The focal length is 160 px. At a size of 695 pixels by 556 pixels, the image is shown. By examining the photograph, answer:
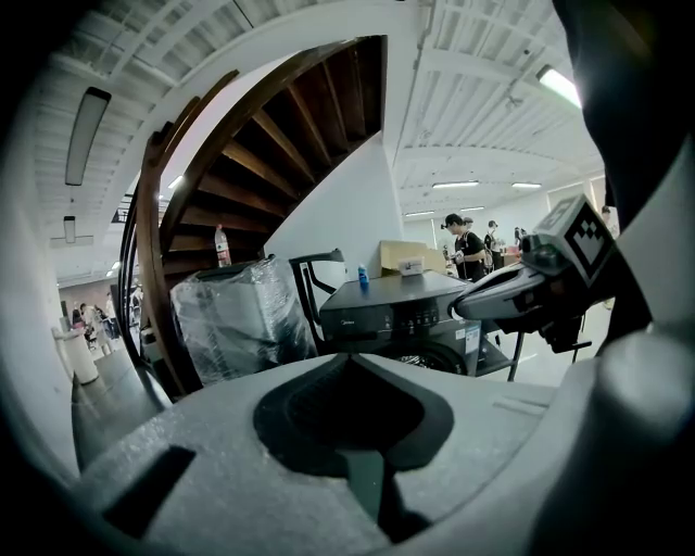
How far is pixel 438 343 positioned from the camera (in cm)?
52.0

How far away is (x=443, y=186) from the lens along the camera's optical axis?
3.17 meters

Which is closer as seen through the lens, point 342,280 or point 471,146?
point 342,280

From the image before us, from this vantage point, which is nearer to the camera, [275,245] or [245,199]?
[245,199]

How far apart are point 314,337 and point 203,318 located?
0.88 m

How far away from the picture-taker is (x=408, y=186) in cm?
386.9

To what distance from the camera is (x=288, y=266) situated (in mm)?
1006

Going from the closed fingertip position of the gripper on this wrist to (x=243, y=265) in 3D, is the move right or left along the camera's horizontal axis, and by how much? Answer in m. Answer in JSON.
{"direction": "left", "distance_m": 0.484}

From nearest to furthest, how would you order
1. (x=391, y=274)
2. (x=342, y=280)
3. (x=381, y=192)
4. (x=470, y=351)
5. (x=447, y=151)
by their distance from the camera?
(x=470, y=351) < (x=391, y=274) < (x=342, y=280) < (x=381, y=192) < (x=447, y=151)

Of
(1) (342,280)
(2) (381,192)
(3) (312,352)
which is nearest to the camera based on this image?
(3) (312,352)

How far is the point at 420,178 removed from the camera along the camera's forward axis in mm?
3401

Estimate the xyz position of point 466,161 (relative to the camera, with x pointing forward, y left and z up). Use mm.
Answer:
(2486, -2388, 2249)

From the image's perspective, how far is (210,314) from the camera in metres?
0.63

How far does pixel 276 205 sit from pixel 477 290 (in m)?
1.98

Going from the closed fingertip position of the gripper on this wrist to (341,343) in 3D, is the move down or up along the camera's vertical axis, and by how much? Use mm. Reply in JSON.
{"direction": "down", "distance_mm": 210}

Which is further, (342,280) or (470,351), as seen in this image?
(342,280)

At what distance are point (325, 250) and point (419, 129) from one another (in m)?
2.14

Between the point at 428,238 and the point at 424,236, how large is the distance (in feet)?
0.56

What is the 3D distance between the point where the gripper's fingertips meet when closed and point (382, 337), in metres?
0.48

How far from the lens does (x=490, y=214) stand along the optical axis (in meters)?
4.60

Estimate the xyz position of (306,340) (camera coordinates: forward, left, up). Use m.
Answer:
(1.028, 0.270, -0.449)

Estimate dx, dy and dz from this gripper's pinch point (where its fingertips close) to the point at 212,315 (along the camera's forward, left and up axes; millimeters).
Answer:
(523, 644, -147)

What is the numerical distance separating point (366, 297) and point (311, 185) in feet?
5.60

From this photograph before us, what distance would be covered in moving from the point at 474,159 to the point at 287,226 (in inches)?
144.55

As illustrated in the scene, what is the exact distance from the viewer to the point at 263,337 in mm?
700

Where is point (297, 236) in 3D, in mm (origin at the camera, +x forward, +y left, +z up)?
(1947, 620, 455)

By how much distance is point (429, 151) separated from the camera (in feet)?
7.17
